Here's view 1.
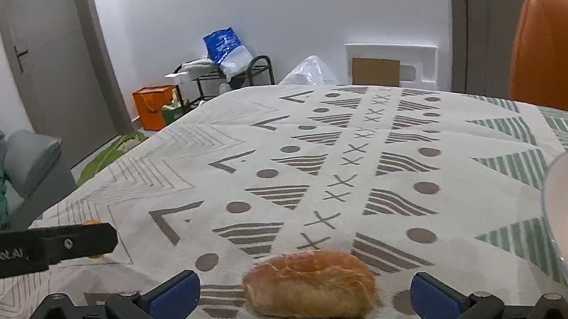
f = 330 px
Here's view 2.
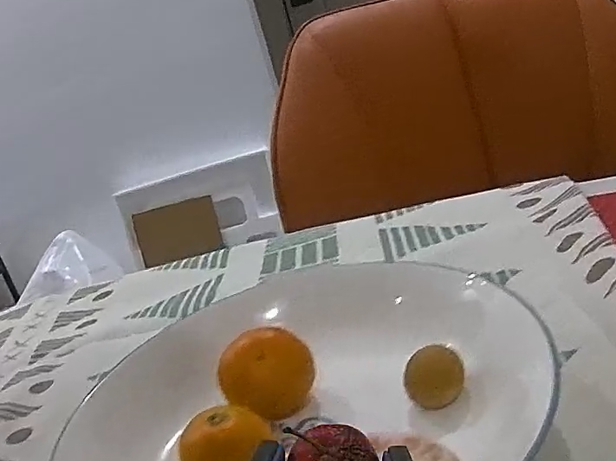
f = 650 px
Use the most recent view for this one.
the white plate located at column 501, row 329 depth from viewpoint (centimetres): 25.8
